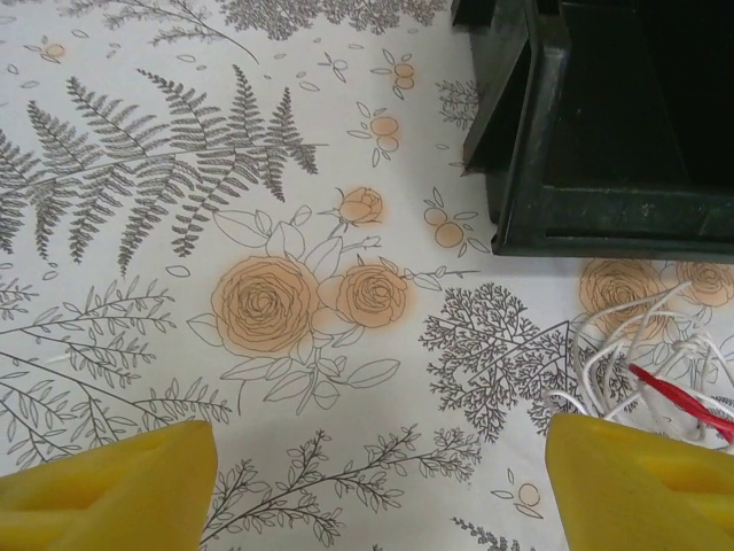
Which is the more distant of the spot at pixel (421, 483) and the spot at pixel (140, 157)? The spot at pixel (140, 157) is the farther one.
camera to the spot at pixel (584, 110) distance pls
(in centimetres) 21.9 centimetres, roughly.
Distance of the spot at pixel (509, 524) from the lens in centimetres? I'd say 15.0 centimetres.
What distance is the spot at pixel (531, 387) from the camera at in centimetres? 16.8 centimetres or so.
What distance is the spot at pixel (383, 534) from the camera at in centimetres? The depth is 14.5 centimetres.
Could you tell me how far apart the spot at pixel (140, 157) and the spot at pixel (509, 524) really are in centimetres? Roughly 20.1 centimetres in a straight line.
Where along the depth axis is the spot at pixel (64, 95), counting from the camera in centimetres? I'd estimate 19.6 centimetres.
